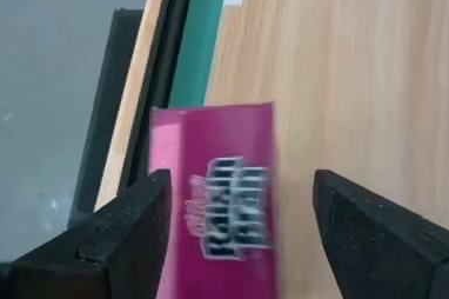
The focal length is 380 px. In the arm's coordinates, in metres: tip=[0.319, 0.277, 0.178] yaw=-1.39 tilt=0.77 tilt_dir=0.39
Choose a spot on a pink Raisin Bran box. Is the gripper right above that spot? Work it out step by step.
Pink Raisin Bran box: pixel (212, 143)
Going straight down, the gripper lands at: (245, 188)
Error right in the image ≈ -0.009 m
Error up in the image ≈ 0.015 m
Image right, in the arm's axes = (cos(yaw), sin(yaw)) = (cos(-1.39), sin(-1.39)) = (0.180, -0.984)
Image up, in the arm's axes = (-sin(yaw), cos(yaw)) = (0.984, 0.180)
Move = error right * image right + error up * image up = -0.009 * (0.180, -0.984) + 0.015 * (0.984, 0.180) = (0.013, 0.012) m
Target = tip + move = (0.319, 0.277) + (0.013, 0.012) = (0.332, 0.289) m
Length of the move = sqrt(0.013^2 + 0.012^2) = 0.018 m
Lined up (within 0.02 m)? 0.018 < 0.02, so yes
